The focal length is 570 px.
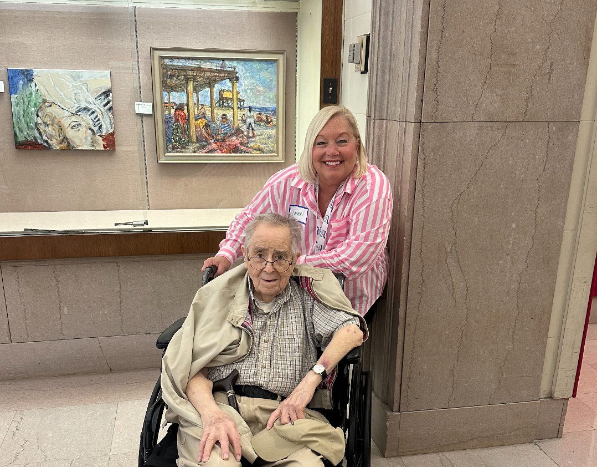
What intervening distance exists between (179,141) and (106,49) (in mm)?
588

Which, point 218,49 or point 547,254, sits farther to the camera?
point 218,49

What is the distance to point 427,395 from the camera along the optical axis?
255 cm

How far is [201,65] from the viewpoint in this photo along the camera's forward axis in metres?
3.06

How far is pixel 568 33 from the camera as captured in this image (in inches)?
87.7

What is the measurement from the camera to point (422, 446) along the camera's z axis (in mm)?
2606

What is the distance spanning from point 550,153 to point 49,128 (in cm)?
245

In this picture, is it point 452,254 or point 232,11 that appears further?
point 232,11

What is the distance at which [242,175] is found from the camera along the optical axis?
3287 mm

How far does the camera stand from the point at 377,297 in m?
2.42

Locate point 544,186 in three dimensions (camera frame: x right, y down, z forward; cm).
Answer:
(102, -20, 237)

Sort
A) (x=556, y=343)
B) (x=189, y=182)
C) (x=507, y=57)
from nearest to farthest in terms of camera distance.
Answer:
(x=507, y=57)
(x=556, y=343)
(x=189, y=182)

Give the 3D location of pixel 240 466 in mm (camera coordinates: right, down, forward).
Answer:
(-171, 680, 1657)

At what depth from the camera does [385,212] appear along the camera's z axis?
2.21m

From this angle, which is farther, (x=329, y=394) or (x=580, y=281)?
(x=580, y=281)

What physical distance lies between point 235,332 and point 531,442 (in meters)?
1.69

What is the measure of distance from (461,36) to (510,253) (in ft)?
3.01

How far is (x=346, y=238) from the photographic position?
89.4 inches

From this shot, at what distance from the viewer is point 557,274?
2.53 m

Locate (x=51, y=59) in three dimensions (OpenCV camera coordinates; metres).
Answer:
(-1.26, -0.89, 2.91)

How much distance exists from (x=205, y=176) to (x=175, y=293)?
27.1 inches

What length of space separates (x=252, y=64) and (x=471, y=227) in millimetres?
1523

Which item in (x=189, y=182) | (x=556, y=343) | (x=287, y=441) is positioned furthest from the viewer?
(x=189, y=182)
